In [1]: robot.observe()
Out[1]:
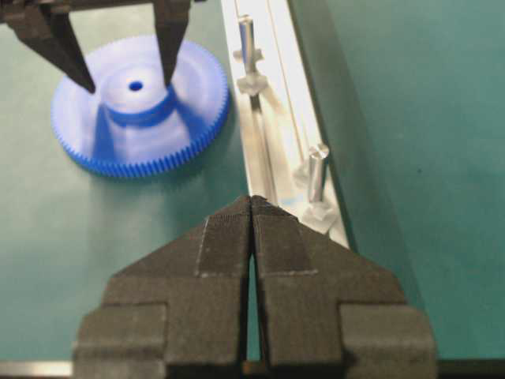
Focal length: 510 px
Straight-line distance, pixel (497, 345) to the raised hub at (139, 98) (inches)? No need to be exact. My estimate is 12 inches.
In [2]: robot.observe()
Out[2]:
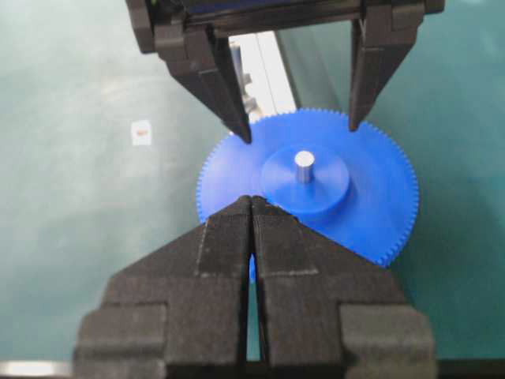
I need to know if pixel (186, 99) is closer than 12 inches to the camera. no
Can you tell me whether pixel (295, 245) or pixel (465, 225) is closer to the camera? That's pixel (295, 245).
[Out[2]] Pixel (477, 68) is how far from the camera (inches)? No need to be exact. It's roughly 18 inches from the lens.
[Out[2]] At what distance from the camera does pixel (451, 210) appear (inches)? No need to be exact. 15 inches.
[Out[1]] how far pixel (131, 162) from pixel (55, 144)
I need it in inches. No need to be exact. roughly 3 inches
